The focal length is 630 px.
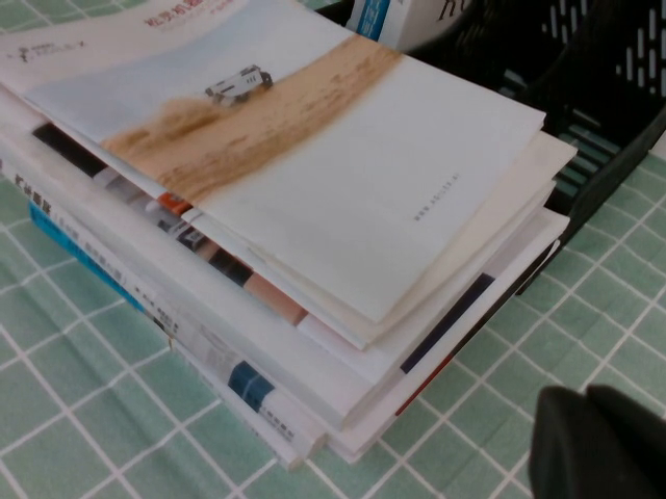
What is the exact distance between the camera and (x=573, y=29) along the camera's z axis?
582 mm

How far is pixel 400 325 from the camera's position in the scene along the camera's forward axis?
284 mm

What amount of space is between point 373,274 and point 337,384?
0.178ft

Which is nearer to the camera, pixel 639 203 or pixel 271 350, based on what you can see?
pixel 271 350

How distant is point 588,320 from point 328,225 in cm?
22.8

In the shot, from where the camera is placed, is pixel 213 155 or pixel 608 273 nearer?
pixel 213 155

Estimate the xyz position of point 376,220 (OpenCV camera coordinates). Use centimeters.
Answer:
(2.6, -1.8, 31.4)

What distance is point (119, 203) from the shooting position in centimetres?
31.0

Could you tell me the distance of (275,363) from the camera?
269 millimetres

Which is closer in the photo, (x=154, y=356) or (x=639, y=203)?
(x=154, y=356)

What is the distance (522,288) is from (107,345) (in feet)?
0.908

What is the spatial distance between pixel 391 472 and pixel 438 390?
61 mm

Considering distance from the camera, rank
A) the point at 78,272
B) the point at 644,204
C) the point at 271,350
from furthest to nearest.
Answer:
the point at 644,204 → the point at 78,272 → the point at 271,350

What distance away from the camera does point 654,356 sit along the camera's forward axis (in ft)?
1.393

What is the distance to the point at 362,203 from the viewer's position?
322 mm

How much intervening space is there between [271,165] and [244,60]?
0.107 meters

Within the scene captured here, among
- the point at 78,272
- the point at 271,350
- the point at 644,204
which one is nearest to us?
the point at 271,350

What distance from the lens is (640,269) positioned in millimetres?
481

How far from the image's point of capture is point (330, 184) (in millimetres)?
328

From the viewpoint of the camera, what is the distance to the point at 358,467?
1.098 ft

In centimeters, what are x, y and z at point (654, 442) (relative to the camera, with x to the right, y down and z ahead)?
(4.7, 2.6, 9.0)

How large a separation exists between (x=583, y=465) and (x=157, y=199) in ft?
0.829

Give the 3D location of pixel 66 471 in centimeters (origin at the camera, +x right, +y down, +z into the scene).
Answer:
(-12.7, 10.6, 31.2)
